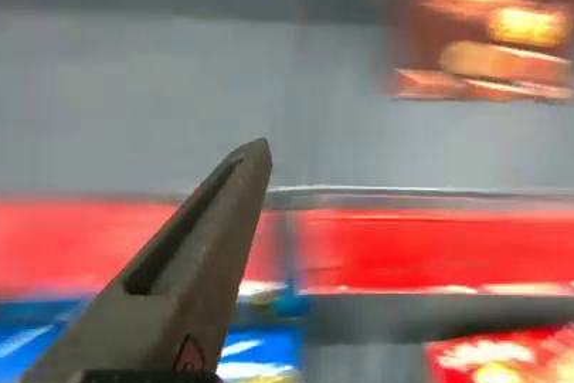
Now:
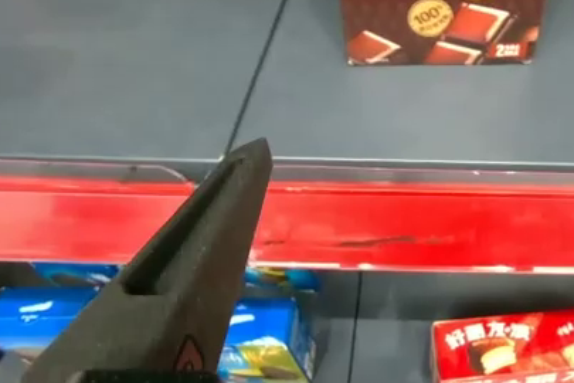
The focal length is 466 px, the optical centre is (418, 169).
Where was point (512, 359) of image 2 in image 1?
[508, 381]
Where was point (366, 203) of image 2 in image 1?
[427, 230]
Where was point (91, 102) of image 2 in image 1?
[137, 128]
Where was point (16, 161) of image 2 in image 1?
[68, 187]
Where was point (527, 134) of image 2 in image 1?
[568, 165]
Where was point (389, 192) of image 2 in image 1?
[450, 220]
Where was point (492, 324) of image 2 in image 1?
[486, 343]
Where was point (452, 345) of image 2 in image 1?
[447, 367]
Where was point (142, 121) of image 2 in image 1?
[194, 148]
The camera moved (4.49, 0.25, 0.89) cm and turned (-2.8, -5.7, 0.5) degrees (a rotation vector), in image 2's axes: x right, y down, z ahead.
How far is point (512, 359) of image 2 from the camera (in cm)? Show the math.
In image 1: (508, 381)
Lens distortion: small
Corrected for the turn = (508, 381) rotated by (2.8, 5.7, -0.5) degrees = (557, 358)
Shift in x = 557 - 512 = 45 px
Pixels from centre = 557 - 418 = 139 px
Depth = (focal length · move right - pixels from centre · move ahead) / shift = (466 · 4.49 - 139 · 0.89) / 45 = (2092.34 - 123.71) / 45 = 1968.63 / 45 = 43.7 cm
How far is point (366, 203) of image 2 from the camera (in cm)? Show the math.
In image 1: (427, 230)
Lens distortion: small
Corrected for the turn = (427, 230) rotated by (2.8, 5.7, -0.5) degrees = (474, 207)
Shift in x = 474 - 366 = 108 px
Pixels from centre = 474 - 418 = 56 px
Depth = (focal length · move right - pixels from centre · move ahead) / shift = (466 · 4.49 - 56 · 0.89) / 108 = (2092.34 - 49.84) / 108 = 2042.5 / 108 = 18.9 cm
